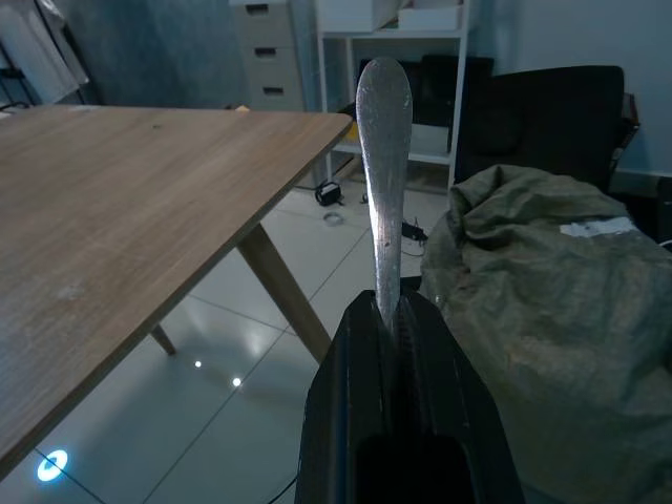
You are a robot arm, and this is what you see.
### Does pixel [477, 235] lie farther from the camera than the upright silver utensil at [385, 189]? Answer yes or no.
Yes

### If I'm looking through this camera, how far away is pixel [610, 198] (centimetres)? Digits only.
69.3

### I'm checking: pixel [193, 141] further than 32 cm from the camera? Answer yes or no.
Yes

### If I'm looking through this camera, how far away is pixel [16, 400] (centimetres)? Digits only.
25.7

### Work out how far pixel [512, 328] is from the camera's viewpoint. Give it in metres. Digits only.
0.644

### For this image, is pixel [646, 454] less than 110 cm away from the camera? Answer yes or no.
Yes

